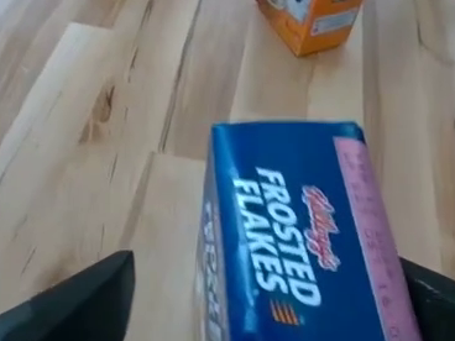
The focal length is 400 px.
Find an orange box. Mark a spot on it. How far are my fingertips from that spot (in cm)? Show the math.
Where the fingertips would meet: at (258, 271), depth ≈ 11.0 cm
Orange box: at (310, 4), depth ≈ 26.0 cm
Ahead = object depth - fingertip depth = 26.0 - 11.0 = 15.0 cm
Right of the fingertips ≈ 4.8 cm
Down from the fingertips ≈ -14.8 cm
Straight-line distance = √(ahead² + right² + down²) = √(15.0² + 4.8² + (-14.8)²) = 21.6 cm
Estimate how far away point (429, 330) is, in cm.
8.1
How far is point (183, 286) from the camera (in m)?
0.207
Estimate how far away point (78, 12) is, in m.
0.305
